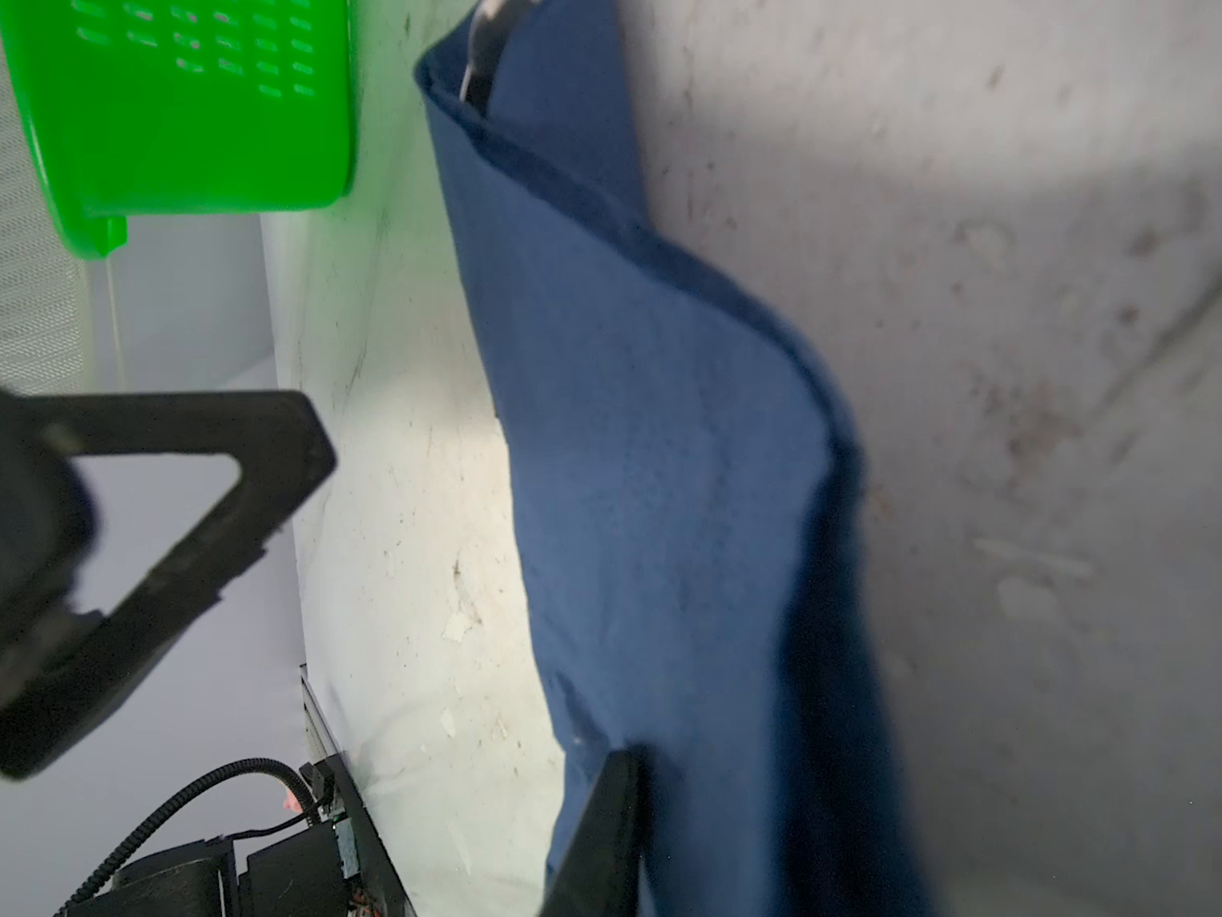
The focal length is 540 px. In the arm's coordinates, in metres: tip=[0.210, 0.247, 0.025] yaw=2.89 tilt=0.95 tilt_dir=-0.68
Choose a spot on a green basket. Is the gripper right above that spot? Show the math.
Green basket: at (184, 105)
Spot straight below the gripper: (657, 774)
Offset right in the image ~ -0.204 m
Offset up in the image ~ 0.159 m
Image right, in the arm's axes = (cos(yaw), sin(yaw)) = (cos(2.89), sin(2.89)) = (-0.969, 0.249)
Image up, in the arm's axes = (-sin(yaw), cos(yaw)) = (-0.249, -0.969)
Move = offset right * image right + offset up * image up = -0.204 * (-0.969, 0.249) + 0.159 * (-0.249, -0.969) = (0.158, -0.205) m
Goal = tip + move = (0.210, 0.247) + (0.158, -0.205) = (0.368, 0.042) m
Length of the move = sqrt(0.158**2 + (-0.205)**2) = 0.259 m
Lined up (within 0.02 m)? 0.259 >= 0.02, so no
